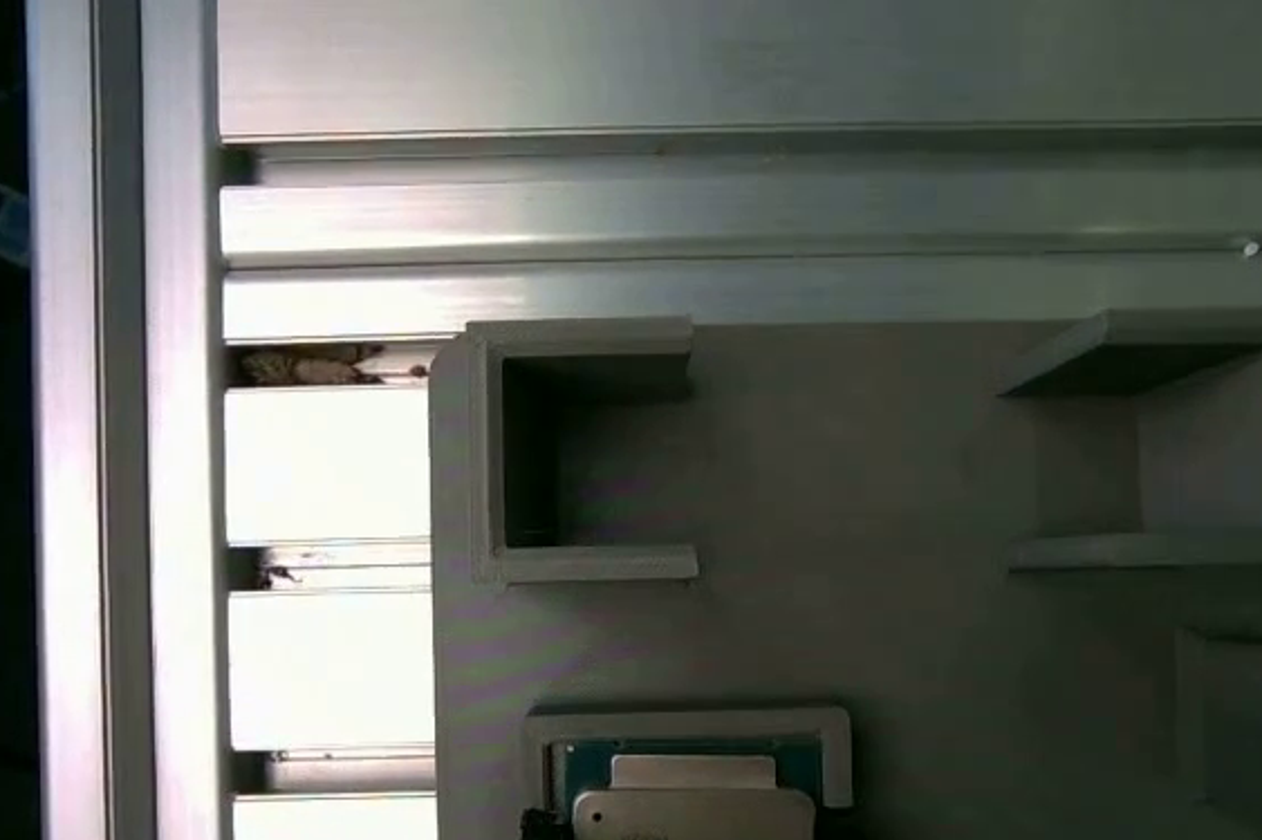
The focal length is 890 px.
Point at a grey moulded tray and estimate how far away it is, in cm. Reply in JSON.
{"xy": [1180, 442], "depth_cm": 15.5}
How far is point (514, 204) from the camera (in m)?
0.17
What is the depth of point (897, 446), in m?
0.17
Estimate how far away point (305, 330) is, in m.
0.17
